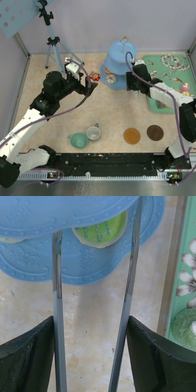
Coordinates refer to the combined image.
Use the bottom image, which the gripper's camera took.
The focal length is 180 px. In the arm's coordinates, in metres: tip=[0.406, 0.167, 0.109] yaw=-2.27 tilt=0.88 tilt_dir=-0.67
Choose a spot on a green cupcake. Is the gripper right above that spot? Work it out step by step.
Green cupcake: pixel (193, 324)
Where the gripper would land: (95, 311)
Gap right in the image ≈ 0.112 m
Gap up in the image ≈ -0.013 m
Image right, in the arm's axes = (cos(yaw), sin(yaw)) = (cos(-2.27), sin(-2.27)) = (-0.644, -0.765)
Image up, in the arm's axes = (-sin(yaw), cos(yaw)) = (0.765, -0.644)
Move = gap right * image right + gap up * image up = 0.112 * (-0.644, -0.765) + (-0.013) * (0.765, -0.644) = (-0.082, -0.077) m
Target = tip + move = (0.406, 0.167) + (-0.082, -0.077) = (0.324, 0.090) m
Length of the move = sqrt((-0.082)^2 + (-0.077)^2) = 0.112 m
Lined up (within 0.02 m)? 0.112 >= 0.02, so no
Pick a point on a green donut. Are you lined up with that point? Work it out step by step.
Green donut: pixel (100, 230)
Where the gripper would land: (95, 311)
Gap right in the image ≈ 0.007 m
Gap up in the image ≈ 0.095 m
Image right, in the arm's axes = (cos(yaw), sin(yaw)) = (cos(-2.27), sin(-2.27)) = (-0.644, -0.765)
Image up, in the arm's axes = (-sin(yaw), cos(yaw)) = (0.765, -0.644)
Move = gap right * image right + gap up * image up = 0.007 * (-0.644, -0.765) + 0.095 * (0.765, -0.644) = (0.068, -0.067) m
Target = tip + move = (0.406, 0.167) + (0.068, -0.067) = (0.474, 0.100) m
Length of the move = sqrt(0.068^2 + (-0.067)^2) = 0.095 m
Lined up (within 0.02 m)? 0.095 >= 0.02, so no
